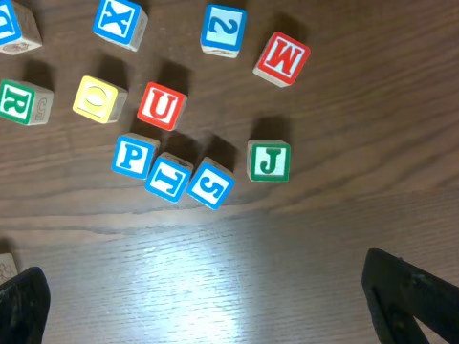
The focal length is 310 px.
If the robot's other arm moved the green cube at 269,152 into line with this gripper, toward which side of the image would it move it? left
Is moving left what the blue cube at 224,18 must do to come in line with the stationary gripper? yep
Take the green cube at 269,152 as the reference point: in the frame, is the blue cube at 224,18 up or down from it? up
